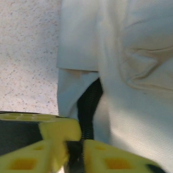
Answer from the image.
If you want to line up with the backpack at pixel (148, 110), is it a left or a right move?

Right, no doubt.

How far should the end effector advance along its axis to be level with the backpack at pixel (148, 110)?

8.1 cm or so.

